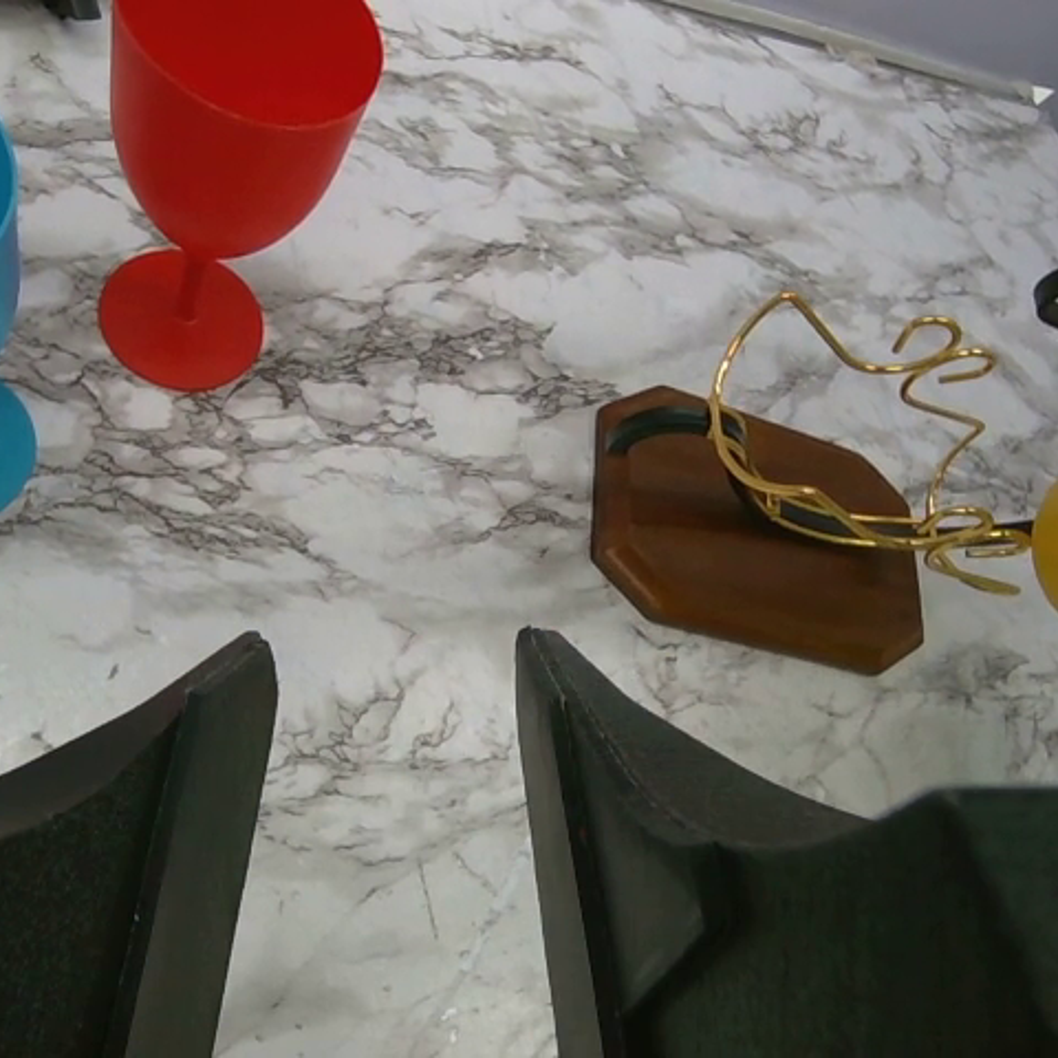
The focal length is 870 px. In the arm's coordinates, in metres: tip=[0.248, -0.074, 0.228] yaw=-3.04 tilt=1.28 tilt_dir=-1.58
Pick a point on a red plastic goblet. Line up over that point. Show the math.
Red plastic goblet: at (234, 148)
Spot straight below the gripper: (219, 784)
Error right in the picture ~ -0.031 m
Error up in the picture ~ 0.164 m
Picture right, in the arm's axes = (cos(yaw), sin(yaw)) = (cos(-3.04), sin(-3.04)) = (-0.995, -0.101)
Picture up, in the arm's axes = (-sin(yaw), cos(yaw)) = (0.101, -0.995)
Move = error right * picture right + error up * picture up = -0.031 * (-0.995, -0.101) + 0.164 * (0.101, -0.995) = (0.047, -0.160) m
New position = tip + move = (0.248, -0.074) + (0.047, -0.160) = (0.295, -0.234) m
Length of the move = sqrt(0.047**2 + (-0.160)**2) = 0.167 m
Lined up before the move (within 0.02 m)? 0.167 >= 0.02, so no
